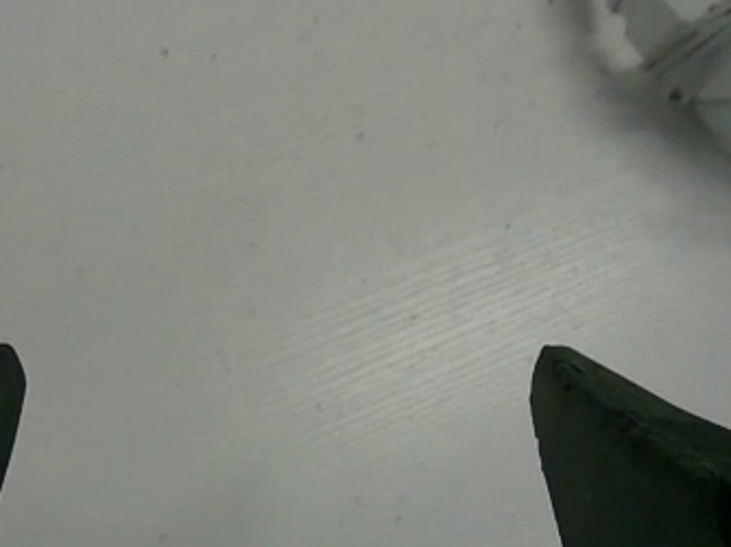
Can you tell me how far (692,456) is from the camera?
0.308 feet

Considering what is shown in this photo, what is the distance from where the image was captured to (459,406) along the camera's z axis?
15.27 inches

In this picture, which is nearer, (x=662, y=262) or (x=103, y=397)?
(x=103, y=397)

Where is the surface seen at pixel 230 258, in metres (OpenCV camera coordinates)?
(-0.062, -0.007, 0.384)

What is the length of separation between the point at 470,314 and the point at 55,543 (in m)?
0.21

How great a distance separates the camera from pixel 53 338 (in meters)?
0.36

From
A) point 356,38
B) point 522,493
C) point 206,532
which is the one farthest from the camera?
point 356,38

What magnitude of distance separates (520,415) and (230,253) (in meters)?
0.15

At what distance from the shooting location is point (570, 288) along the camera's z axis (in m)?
0.41

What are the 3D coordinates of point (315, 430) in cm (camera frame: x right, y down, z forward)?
(-2.3, 6.9, 37.4)

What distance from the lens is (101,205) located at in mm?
379

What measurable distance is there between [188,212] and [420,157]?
113 millimetres

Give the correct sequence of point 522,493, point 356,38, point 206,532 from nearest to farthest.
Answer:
point 206,532
point 522,493
point 356,38

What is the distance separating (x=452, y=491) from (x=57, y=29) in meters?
0.28

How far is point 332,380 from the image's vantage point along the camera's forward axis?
38.0 centimetres

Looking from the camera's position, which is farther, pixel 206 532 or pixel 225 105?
pixel 225 105

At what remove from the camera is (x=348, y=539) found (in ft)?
1.20

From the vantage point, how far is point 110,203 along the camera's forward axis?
380mm

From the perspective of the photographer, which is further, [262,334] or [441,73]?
[441,73]

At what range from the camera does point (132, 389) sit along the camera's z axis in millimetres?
364

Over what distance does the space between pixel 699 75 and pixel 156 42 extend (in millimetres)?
252

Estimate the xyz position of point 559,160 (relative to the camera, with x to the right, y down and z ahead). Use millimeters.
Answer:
(94, -55, 424)

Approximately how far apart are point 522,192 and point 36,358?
0.778 feet
